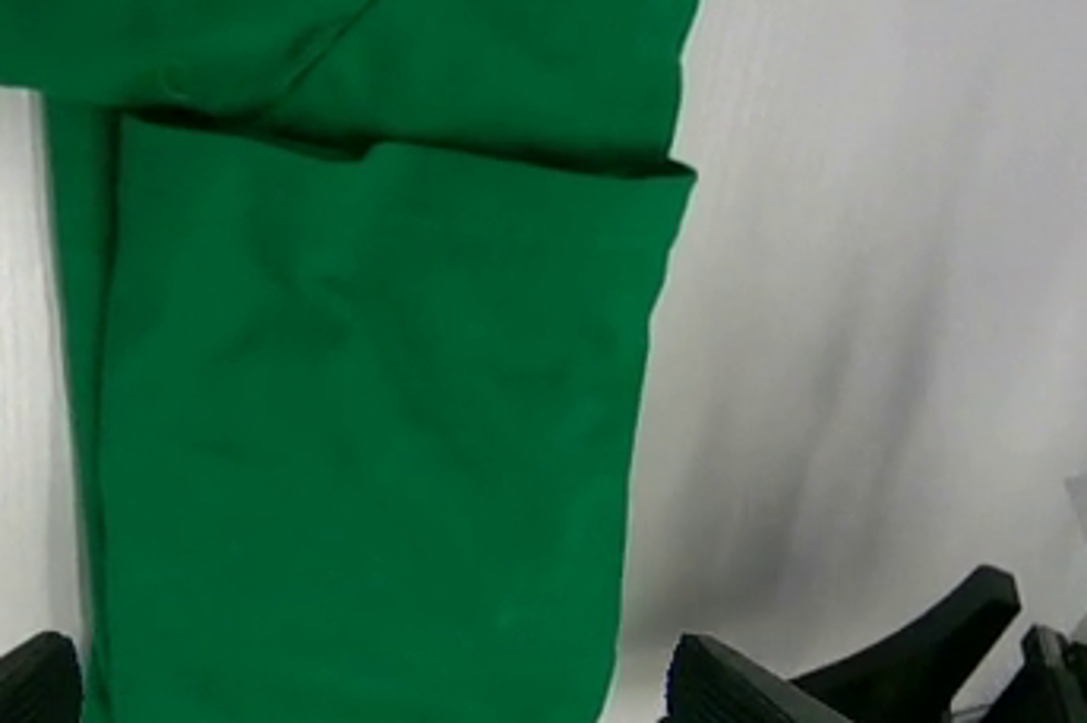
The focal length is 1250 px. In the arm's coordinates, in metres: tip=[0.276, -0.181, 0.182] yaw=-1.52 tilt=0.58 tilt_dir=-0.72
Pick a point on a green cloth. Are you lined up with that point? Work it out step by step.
Green cloth: pixel (342, 4)
Going straight down, the gripper lands at: (77, 289)
Offset right in the picture ≈ 0.060 m
Offset up in the picture ≈ 0.059 m
Picture right, in the arm's axes = (cos(yaw), sin(yaw)) = (cos(-1.52), sin(-1.52)) = (0.051, -0.999)
Picture up, in the arm's axes = (-sin(yaw), cos(yaw)) = (0.999, 0.051)
Move = offset right * picture right + offset up * picture up = 0.060 * (0.051, -0.999) + 0.059 * (0.999, 0.051) = (0.062, -0.057) m
Goal = tip + move = (0.276, -0.181) + (0.062, -0.057) = (0.338, -0.238) m
Length of the move = sqrt(0.062^2 + (-0.057)^2) = 0.084 m
Lined up (within 0.02 m)? 0.084 >= 0.02, so no
